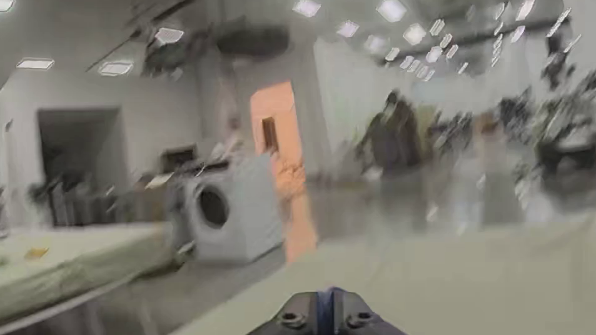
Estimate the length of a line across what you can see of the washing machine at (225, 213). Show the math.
Physical size ≈ 77.9 cm
Opposite edges: (189, 221), (277, 203)
Size in the image = sqrt((277 - 189)^2 + (221 - 203)^2) = 90 px
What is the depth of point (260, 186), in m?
2.952
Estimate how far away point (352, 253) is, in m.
1.050
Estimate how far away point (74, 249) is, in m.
1.150
